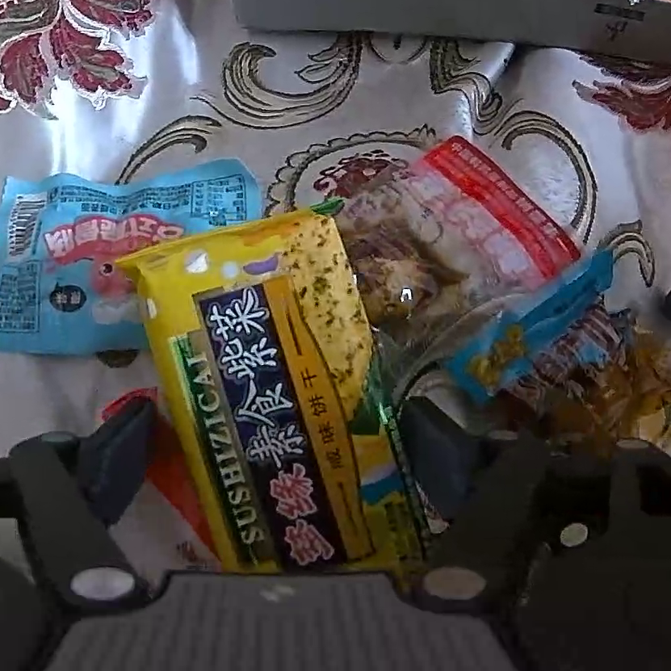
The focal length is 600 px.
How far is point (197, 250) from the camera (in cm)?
14.0
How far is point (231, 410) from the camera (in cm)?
13.1
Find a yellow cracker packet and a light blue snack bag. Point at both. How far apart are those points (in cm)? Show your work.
Yellow cracker packet: at (254, 314), depth ≈ 13.5 cm
Light blue snack bag: at (56, 295), depth ≈ 17.2 cm
Difference across the image ≈ 6.2 cm
Depth difference = 17.2 - 13.5 = 3.7 cm
Straight-line distance = √(difference across the image² + depth difference²) = √(6.2² + 3.7²) = 7.2 cm
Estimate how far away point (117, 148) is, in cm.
23.0
